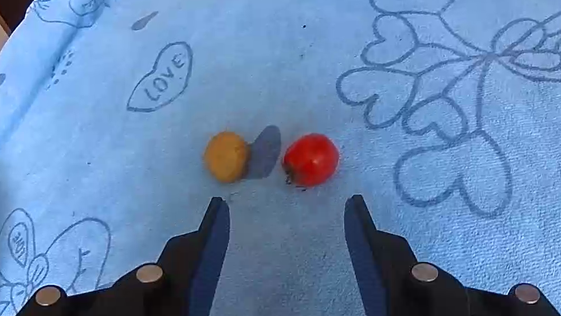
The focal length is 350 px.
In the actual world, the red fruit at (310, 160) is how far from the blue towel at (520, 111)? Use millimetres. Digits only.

123

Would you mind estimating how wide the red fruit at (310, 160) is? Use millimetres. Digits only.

29

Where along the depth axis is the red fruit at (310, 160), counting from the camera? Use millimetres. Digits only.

172

